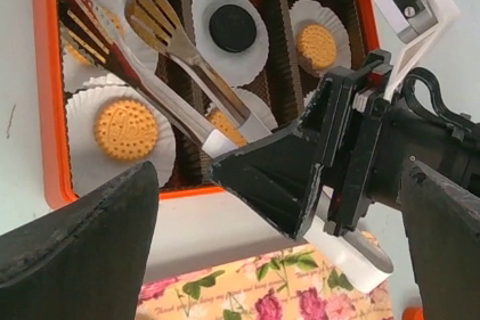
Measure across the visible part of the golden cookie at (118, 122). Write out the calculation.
True size ~ 4.9 cm
Opposite edges: (103, 107), (148, 152)
Size in pixels = sqrt((148 - 103)**2 + (152 - 107)**2) = 64 px
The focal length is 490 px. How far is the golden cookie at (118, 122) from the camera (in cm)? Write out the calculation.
Distance from the camera = focal length * true size / size in pixels = 490 * 4.9 / 64 = 37.5 cm
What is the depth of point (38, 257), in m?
0.078
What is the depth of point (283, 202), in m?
0.282
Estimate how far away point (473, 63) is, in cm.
71.6
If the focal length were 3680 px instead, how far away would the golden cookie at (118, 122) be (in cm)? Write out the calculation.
Distance from the camera = focal length * true size / size in pixels = 3680 * 4.9 / 64 = 281.8 cm
